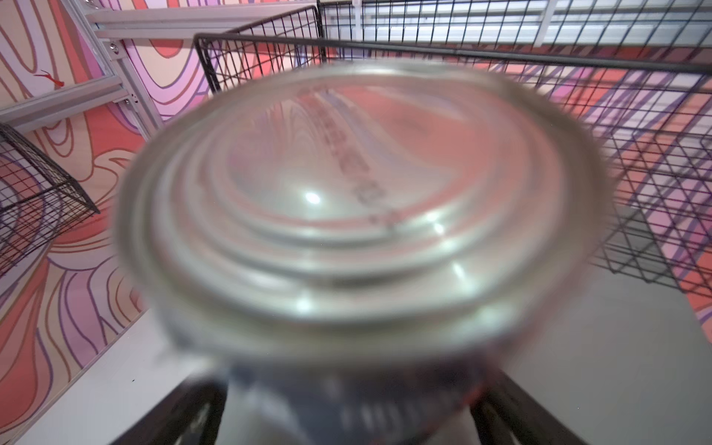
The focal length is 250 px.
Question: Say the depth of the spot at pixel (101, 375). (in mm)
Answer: 465 mm

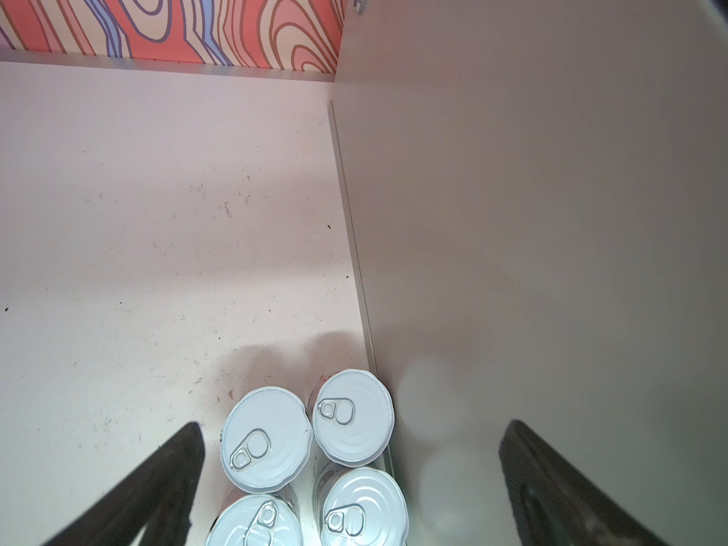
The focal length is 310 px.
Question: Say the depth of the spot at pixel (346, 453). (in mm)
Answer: 267 mm

